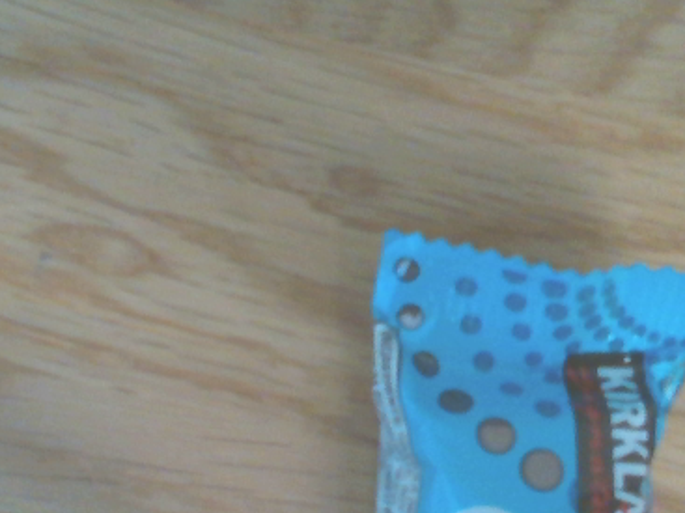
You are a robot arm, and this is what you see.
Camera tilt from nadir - 7 deg
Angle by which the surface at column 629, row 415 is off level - 31 deg
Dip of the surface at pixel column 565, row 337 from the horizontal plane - 20 deg
